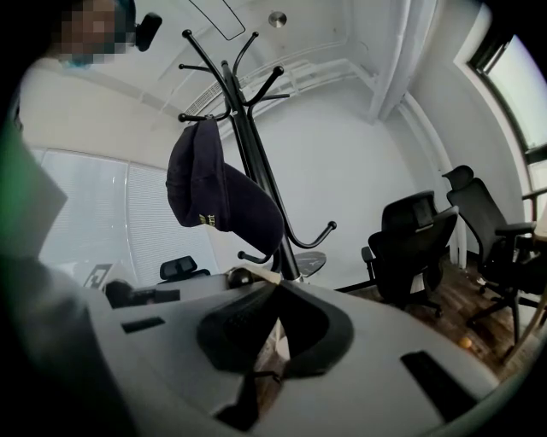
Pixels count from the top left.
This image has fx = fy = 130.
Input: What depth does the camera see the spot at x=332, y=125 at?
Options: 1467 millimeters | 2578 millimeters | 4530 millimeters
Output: 1467 millimeters
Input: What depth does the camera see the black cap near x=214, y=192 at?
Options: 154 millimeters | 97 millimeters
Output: 154 millimeters
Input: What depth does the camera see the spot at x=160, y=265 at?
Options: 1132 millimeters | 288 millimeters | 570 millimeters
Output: 1132 millimeters
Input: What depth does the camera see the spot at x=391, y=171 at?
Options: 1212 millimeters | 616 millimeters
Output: 1212 millimeters
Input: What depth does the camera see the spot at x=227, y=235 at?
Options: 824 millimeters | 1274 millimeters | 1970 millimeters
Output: 1970 millimeters
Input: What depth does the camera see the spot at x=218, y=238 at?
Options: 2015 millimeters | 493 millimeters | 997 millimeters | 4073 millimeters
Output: 2015 millimeters
